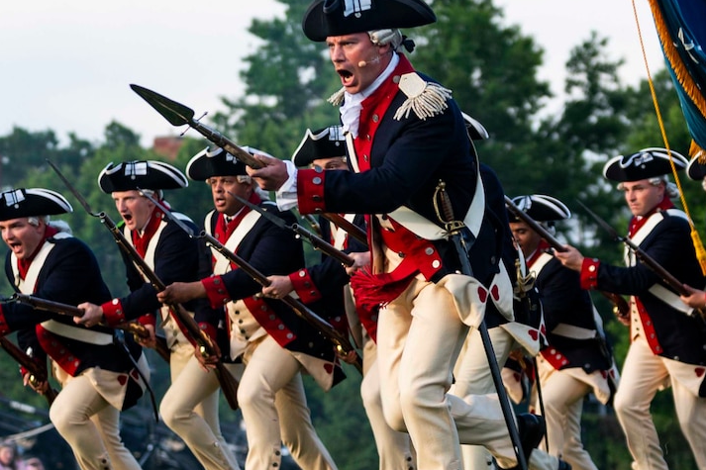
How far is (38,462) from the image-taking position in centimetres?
2811

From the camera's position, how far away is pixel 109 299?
11.6 m

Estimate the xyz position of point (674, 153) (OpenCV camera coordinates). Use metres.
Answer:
(2.23, -0.56, 11.77)

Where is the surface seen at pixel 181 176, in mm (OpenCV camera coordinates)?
(-1184, -403, 11841)

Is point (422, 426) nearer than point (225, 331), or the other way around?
point (422, 426)

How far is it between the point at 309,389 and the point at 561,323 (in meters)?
34.8

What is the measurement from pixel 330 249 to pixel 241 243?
1.10 m

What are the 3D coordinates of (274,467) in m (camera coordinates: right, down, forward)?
(-0.51, 1.52, 11.15)

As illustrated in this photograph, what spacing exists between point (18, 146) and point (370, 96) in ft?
227

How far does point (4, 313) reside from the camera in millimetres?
11300

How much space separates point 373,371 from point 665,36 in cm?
405

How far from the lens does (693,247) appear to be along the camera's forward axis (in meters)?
12.3

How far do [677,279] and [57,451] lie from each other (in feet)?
61.1

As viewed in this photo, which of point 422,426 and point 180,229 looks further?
point 180,229

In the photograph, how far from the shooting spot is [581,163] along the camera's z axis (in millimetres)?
44384

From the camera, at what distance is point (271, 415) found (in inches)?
439

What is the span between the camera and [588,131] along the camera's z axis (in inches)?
1770

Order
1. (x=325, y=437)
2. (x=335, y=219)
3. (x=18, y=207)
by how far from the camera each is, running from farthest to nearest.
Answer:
(x=325, y=437)
(x=18, y=207)
(x=335, y=219)

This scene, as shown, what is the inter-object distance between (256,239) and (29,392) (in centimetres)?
3939

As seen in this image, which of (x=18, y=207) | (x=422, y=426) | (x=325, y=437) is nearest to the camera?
(x=422, y=426)

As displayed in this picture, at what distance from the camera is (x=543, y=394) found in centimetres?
1255

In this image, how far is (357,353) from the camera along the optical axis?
38.9 feet

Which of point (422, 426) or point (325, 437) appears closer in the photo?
point (422, 426)
